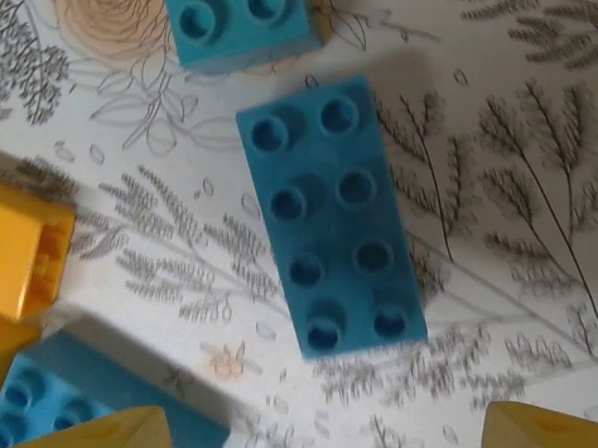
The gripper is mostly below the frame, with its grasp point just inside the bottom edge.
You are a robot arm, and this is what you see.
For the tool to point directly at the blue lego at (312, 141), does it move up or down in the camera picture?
Up
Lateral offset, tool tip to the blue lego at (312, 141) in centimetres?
Left 0.3 cm
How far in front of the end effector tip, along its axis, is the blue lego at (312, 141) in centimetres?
Roughly 4.2 cm
